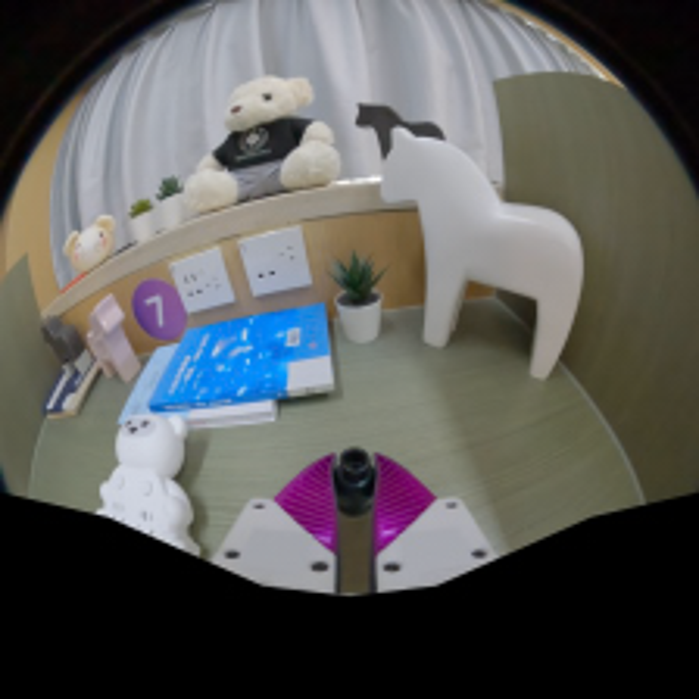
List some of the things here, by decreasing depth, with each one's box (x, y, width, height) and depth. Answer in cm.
1. potted green plant: [128, 200, 28, 43], 37.0 cm
2. purple round sign: [131, 281, 56, 59], 36.3 cm
3. potted green plant: [331, 253, 56, 90], 35.7 cm
4. potted green plant: [156, 175, 31, 56], 35.2 cm
5. white wall socket: [169, 247, 65, 65], 34.6 cm
6. white wall socket: [237, 225, 75, 71], 34.2 cm
7. blue book: [150, 303, 184, 109], 31.3 cm
8. small plush toy: [184, 75, 156, 137], 31.1 cm
9. black horse figurine: [356, 103, 90, 56], 30.5 cm
10. white horse figurine: [381, 128, 203, 250], 22.7 cm
11. white bear figurine: [97, 415, 103, 140], 15.3 cm

